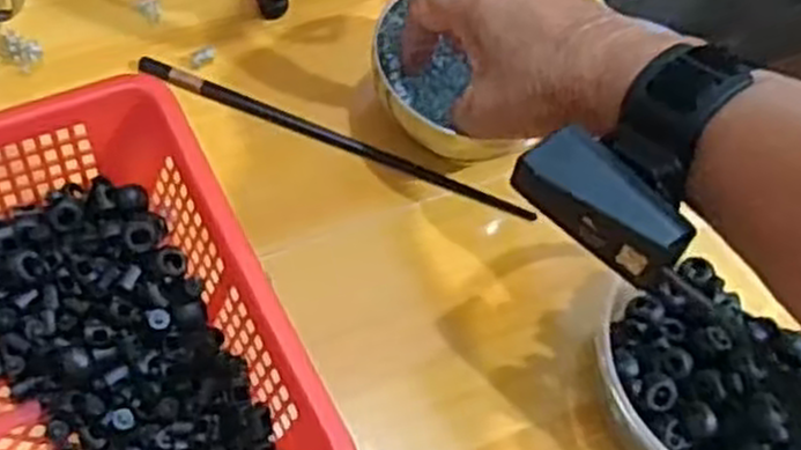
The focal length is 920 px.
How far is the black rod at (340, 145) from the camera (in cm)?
51.3
